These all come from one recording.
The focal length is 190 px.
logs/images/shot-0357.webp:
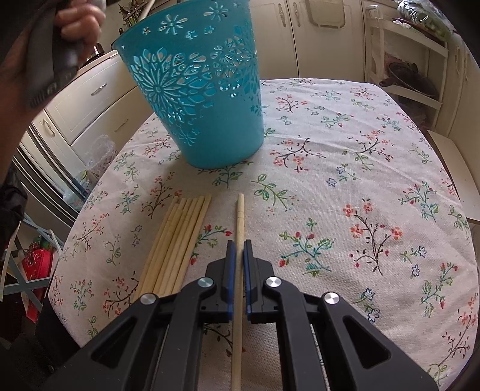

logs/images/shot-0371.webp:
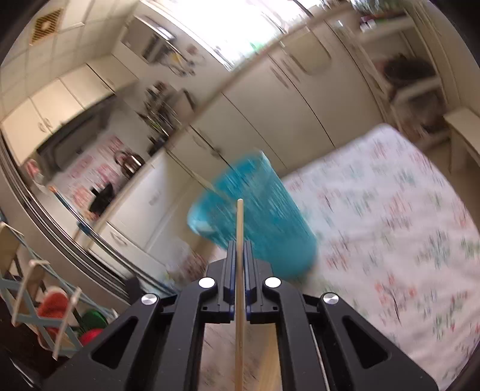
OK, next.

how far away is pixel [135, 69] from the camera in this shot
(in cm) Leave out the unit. 141.1
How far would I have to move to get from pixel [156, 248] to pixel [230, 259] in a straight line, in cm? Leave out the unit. 126.3
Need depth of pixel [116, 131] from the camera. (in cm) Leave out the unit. 160.4
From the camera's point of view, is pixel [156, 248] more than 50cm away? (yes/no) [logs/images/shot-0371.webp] yes
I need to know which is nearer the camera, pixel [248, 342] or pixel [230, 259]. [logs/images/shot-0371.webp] pixel [230, 259]
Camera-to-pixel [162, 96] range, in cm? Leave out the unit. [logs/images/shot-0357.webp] 12.0
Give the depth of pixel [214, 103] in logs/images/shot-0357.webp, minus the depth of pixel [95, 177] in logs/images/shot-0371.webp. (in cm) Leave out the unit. -121.4
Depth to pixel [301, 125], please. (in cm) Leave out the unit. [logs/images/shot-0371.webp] 98.5
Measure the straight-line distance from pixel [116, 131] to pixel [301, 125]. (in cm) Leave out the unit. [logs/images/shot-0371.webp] 187.7
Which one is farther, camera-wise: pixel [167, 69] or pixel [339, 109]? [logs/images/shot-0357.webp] pixel [339, 109]
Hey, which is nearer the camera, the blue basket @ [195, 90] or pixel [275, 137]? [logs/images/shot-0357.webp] blue basket @ [195, 90]
